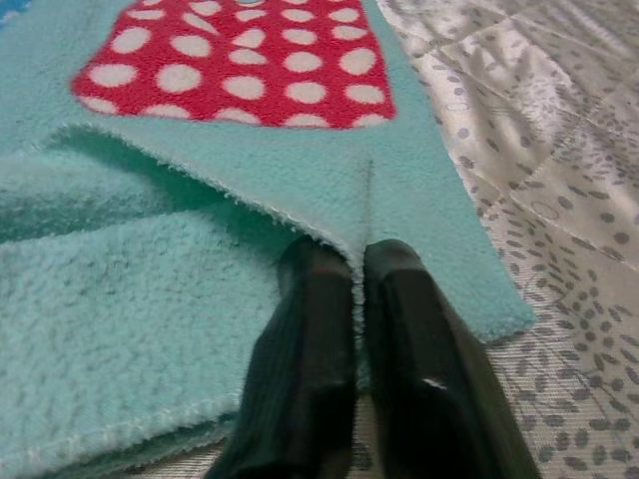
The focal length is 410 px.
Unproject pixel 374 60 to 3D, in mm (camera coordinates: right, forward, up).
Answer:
(28, 212, 92)

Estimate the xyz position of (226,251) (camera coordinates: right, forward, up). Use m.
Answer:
(-0.024, 0.101, -0.004)

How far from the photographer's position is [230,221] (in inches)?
4.15

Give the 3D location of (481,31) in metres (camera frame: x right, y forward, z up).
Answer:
(0.111, 0.279, 0.141)

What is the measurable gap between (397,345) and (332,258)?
2.6cm

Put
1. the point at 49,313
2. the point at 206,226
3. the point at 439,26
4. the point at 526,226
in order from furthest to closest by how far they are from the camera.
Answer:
1. the point at 439,26
2. the point at 526,226
3. the point at 206,226
4. the point at 49,313

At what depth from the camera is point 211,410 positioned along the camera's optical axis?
0.259 ft

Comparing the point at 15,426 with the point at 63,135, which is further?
the point at 63,135

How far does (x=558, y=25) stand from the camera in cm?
30.4

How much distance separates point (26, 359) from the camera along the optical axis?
0.08 m

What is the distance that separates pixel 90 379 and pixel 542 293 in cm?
12.6

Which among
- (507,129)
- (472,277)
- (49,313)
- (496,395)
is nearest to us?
(496,395)

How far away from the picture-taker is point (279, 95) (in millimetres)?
181

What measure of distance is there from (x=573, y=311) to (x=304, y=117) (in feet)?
0.40

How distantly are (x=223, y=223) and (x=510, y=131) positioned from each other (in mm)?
161

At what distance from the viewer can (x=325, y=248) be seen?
0.288 ft

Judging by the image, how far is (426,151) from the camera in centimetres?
16.7

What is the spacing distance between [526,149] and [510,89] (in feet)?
0.19

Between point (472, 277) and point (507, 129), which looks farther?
point (507, 129)

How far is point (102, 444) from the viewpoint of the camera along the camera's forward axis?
72 mm

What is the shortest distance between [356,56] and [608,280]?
6.09 inches

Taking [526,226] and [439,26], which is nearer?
[526,226]

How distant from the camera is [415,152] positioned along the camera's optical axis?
164 millimetres
